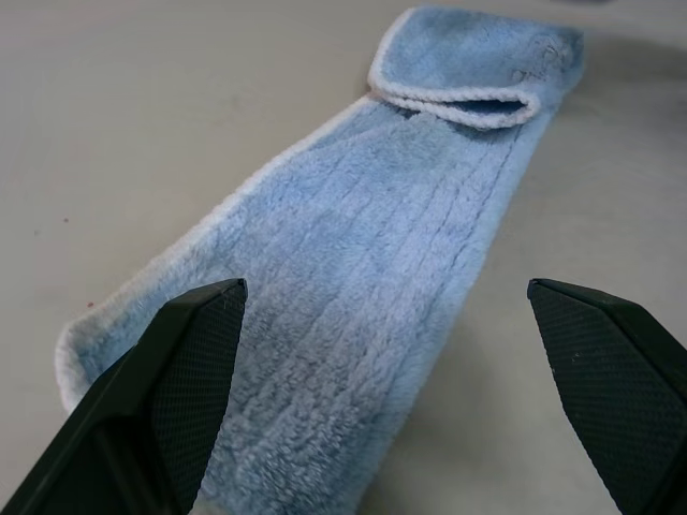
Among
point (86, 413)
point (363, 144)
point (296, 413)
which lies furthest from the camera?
point (363, 144)

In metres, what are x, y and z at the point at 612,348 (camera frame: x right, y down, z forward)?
(0.047, 0.016, 0.073)

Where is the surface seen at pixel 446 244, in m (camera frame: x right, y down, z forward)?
(0.040, -0.006, 0.167)

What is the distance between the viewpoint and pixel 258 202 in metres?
0.176

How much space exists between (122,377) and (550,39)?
10.80 inches

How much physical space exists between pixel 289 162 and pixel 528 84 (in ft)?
0.458

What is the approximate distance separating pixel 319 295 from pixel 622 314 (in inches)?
3.67

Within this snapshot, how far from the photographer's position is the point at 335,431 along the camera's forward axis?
11.6 cm

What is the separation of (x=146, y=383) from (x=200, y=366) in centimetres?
1.4

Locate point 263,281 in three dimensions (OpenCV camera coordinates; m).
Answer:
(-0.028, 0.008, 0.150)

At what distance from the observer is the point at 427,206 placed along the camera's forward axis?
0.590 ft

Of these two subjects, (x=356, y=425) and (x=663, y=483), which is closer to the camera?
(x=663, y=483)

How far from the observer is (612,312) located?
7.5cm

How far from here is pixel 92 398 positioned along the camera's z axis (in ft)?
0.199

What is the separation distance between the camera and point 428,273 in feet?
0.516

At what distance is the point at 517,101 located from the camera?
0.712 feet

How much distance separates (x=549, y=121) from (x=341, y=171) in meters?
0.139

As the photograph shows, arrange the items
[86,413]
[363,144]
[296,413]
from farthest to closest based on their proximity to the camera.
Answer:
[363,144], [296,413], [86,413]

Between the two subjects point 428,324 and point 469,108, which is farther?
point 469,108

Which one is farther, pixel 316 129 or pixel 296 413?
pixel 316 129

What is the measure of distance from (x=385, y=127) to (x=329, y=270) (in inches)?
3.50

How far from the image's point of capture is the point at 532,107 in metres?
0.208

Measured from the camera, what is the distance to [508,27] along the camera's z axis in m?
0.248
